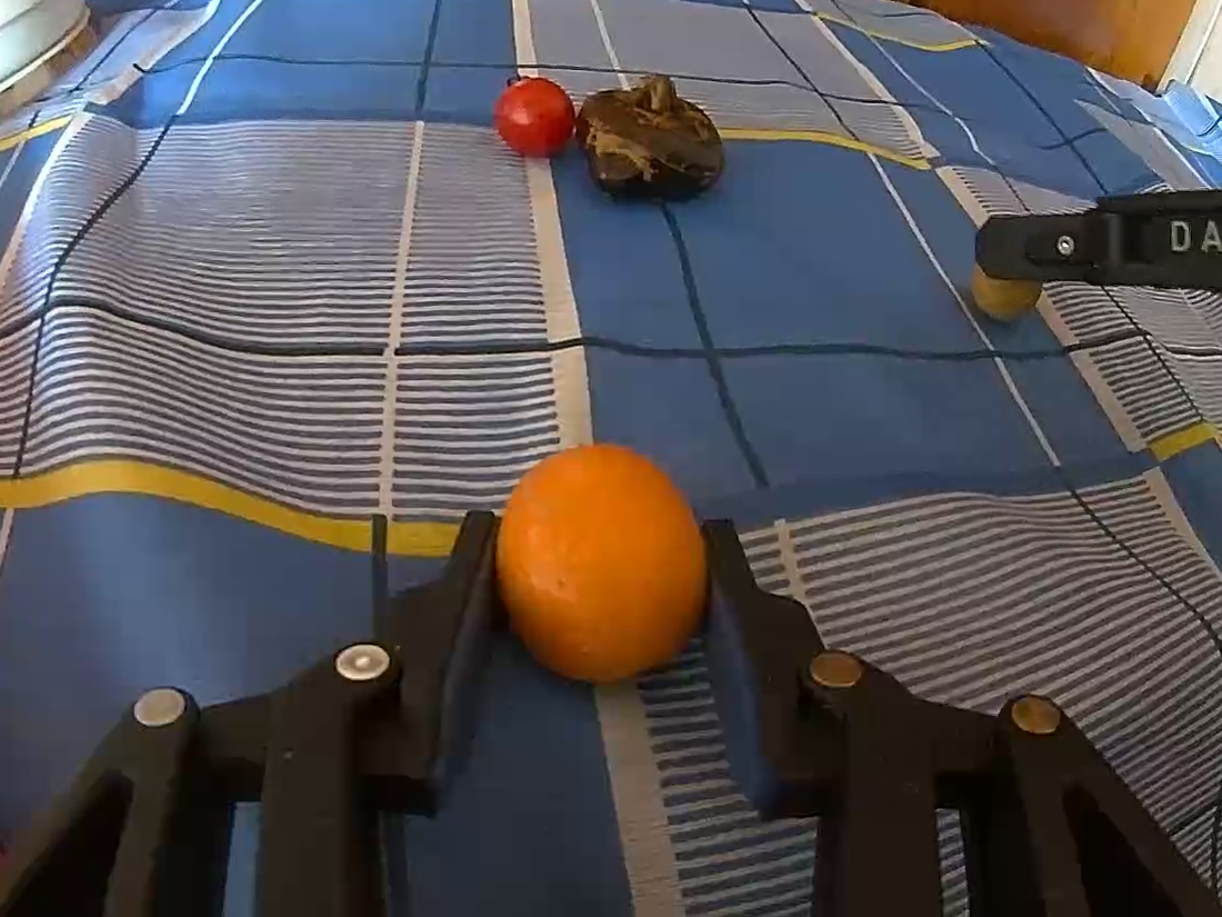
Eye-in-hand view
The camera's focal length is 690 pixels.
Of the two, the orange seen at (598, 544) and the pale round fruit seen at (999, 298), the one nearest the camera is the orange.
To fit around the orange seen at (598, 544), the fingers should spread 3 cm.
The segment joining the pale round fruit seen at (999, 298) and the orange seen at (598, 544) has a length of 16 cm.
